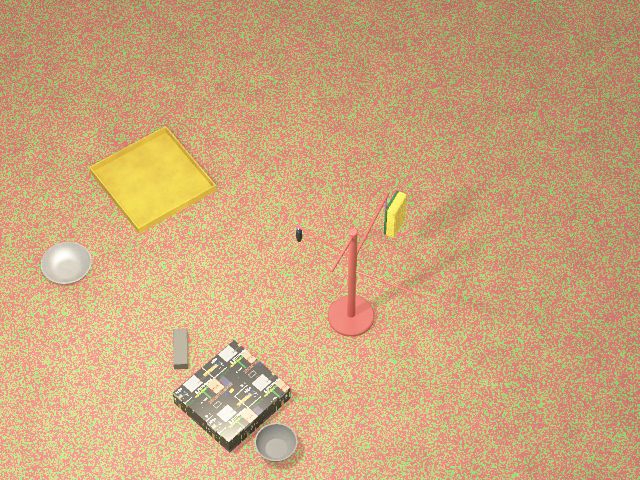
Question: Check whether the width of the box at pixel (231, 395) is under 0.11 meters.
Answer: nope

Question: Could a parallel gripper set to 0.2 meters close around the bowl at pixel (275, 442)?
Answer: yep

Question: Estimate the real-world distance between the block at pixel (180, 348) and the bowl at pixel (275, 442). Answer in meters. Leave out the unit.
Answer: 0.32

